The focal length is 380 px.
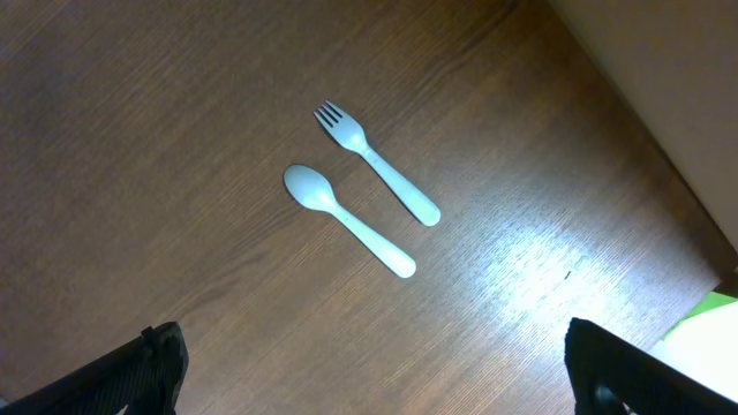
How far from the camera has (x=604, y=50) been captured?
365mm

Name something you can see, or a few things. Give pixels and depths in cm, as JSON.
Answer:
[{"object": "fork", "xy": [375, 161], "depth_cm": 36.3}]

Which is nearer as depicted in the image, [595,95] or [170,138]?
[170,138]

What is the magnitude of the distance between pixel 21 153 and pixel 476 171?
16.63 inches

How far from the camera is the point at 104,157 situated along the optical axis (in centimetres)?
33.8

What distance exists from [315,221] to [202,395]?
208 millimetres

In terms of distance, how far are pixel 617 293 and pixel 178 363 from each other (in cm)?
46.1

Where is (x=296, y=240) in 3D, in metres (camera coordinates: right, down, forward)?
(-0.067, 0.033, 0.365)

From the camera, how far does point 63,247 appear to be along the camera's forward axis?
1.121 feet

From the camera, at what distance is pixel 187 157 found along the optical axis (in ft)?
1.136

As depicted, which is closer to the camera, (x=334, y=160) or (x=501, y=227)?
(x=334, y=160)

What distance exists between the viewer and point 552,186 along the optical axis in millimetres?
391

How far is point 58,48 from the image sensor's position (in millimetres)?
325

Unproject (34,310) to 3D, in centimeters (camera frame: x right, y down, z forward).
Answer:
(-30.8, 9.7, 34.4)

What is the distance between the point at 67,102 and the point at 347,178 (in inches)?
10.21

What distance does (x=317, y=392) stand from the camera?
1.257 ft

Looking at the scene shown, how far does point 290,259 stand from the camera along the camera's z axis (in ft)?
1.202
